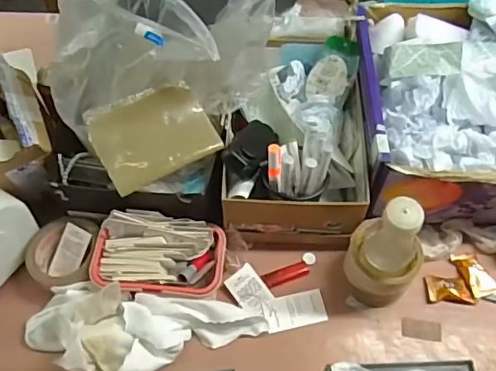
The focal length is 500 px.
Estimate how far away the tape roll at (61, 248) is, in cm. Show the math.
Endpoints: (25, 253), (92, 253)
Actual size ~ 9.0 cm
Apparent size = 92 - 25 = 67 px
Depth = focal length * actual size / apparent size = 500 * 9.0 / 67 = 67.2 cm
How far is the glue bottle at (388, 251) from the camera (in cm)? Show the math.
Endpoints: (404, 196), (370, 307)
Actual size ~ 13.9 cm
Apparent size = sqrt((404 - 370)**2 + (307 - 196)**2) = 116 px
Depth = focal length * actual size / apparent size = 500 * 13.9 / 116 = 59.9 cm
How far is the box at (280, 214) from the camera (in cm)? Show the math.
Endpoints: (357, 81), (355, 227)
Actual size ~ 21.2 cm
Apparent size = sqrt((357 - 355)**2 + (227 - 81)**2) = 146 px
Depth = focal length * actual size / apparent size = 500 * 21.2 / 146 = 72.6 cm
